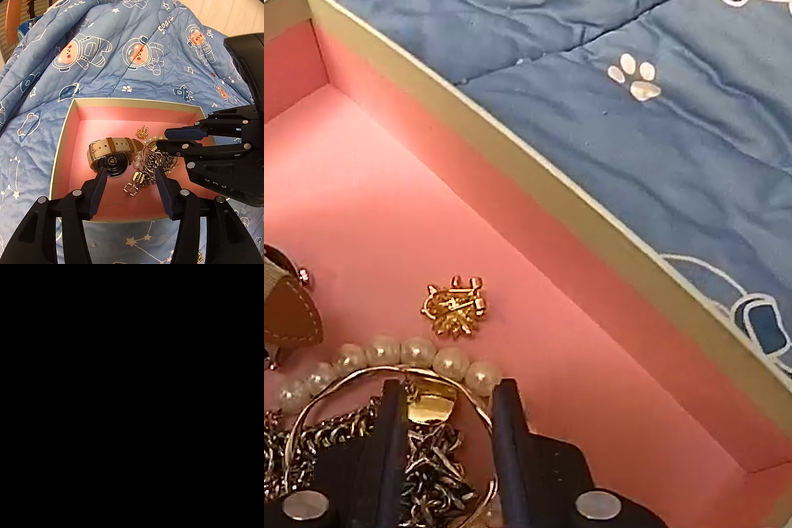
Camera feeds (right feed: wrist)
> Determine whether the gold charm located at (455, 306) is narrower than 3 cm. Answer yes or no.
yes
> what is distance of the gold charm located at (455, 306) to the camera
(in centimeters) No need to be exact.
~16 cm
